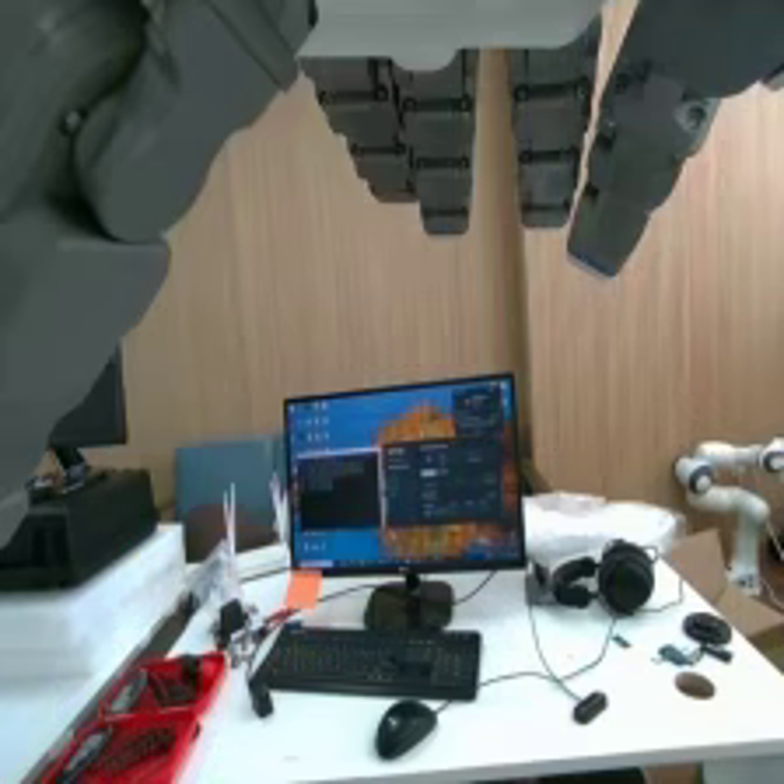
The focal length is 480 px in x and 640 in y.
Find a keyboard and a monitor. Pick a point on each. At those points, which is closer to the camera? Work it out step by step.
Keyboard: at (421, 666), depth: about 91.7 cm
Monitor: at (418, 481), depth: about 109.4 cm
Compare the depths: 91.7 < 109.4
Closer: keyboard
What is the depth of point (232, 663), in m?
1.020
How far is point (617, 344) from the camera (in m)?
2.535
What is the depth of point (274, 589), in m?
1.304
